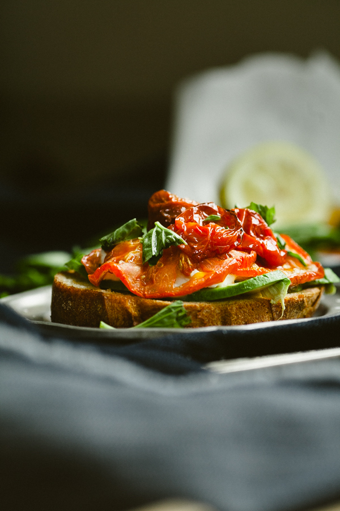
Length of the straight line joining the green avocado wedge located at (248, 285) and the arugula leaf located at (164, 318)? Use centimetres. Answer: ~4.2 cm
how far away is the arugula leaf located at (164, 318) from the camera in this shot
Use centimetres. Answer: ~34.2 cm
